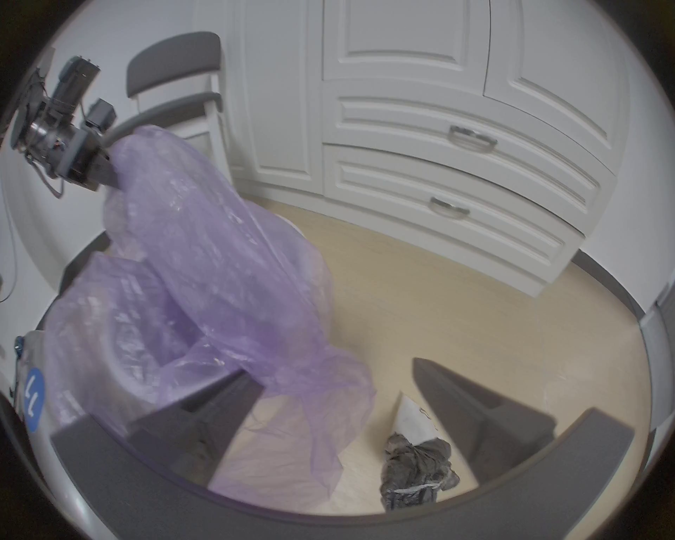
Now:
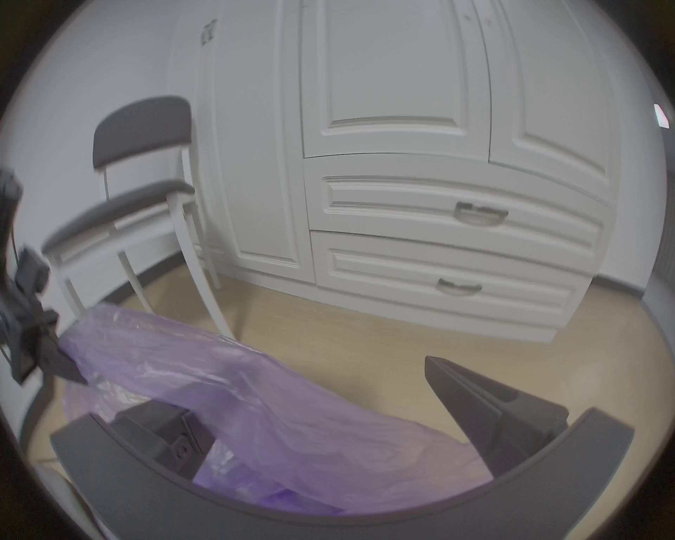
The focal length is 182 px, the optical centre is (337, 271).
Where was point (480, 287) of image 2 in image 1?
[468, 211]
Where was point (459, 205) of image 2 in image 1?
[452, 128]
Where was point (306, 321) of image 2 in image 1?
[310, 227]
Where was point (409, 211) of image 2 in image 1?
[408, 130]
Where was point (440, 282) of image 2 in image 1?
[432, 200]
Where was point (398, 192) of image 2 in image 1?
[400, 112]
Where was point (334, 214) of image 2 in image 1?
[344, 129]
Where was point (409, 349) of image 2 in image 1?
[396, 258]
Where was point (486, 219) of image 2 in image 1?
[477, 146]
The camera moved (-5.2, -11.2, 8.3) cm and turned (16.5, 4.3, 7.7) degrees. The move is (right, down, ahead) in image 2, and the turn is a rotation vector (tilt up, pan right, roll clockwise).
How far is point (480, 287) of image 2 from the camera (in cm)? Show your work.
Same point in image 1: (468, 211)
Lens distortion: too large to triangulate
Depth by eye ≈ 36.8 cm
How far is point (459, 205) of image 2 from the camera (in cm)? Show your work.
Same point in image 1: (452, 128)
Lens distortion: too large to triangulate
Depth by eye ≈ 31.0 cm
